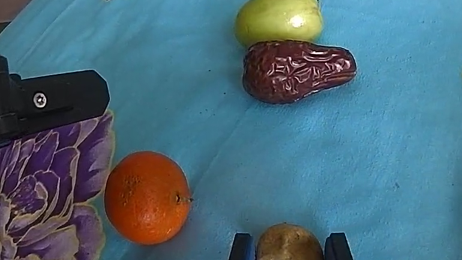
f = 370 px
Would the dark date at pixel (282, 71) make it through a 5 centimeters-wide passage? Return JSON. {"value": true}
What's the end-to-end length of the dark date at pixel (282, 71)? Measure in cm. Return JSON. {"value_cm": 5.4}
Which of the green fruit at pixel (285, 12) and the small brown round fruit at pixel (288, 256) is the camera farther from? Return JSON. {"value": "green fruit"}
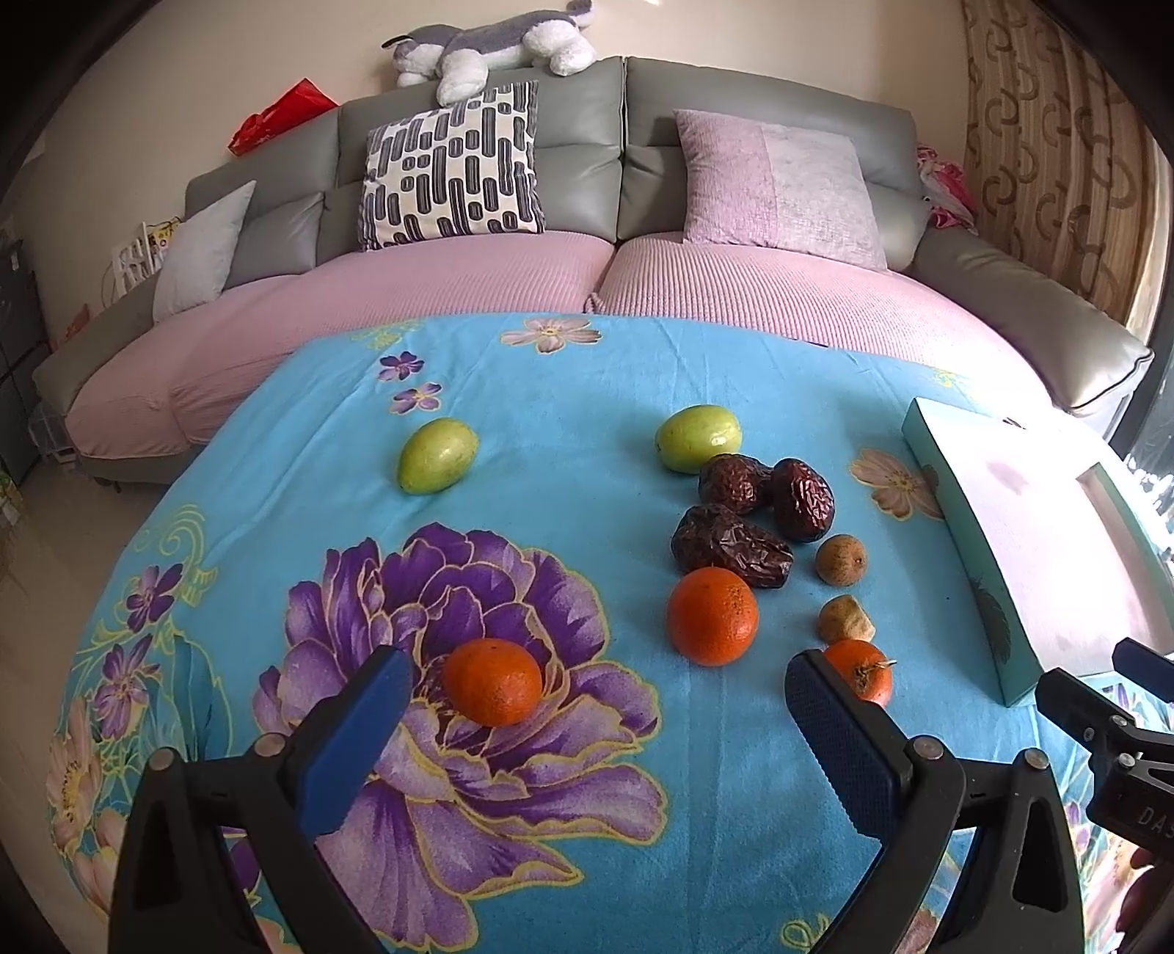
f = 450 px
Would the orange at pixel (711, 604) make it through a 6 centimeters-wide passage? Return JSON. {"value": true}
Which of the dark wrinkled date at pixel (711, 534) and the blue flowered cloth is the camera farther from? Return JSON. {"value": "dark wrinkled date"}
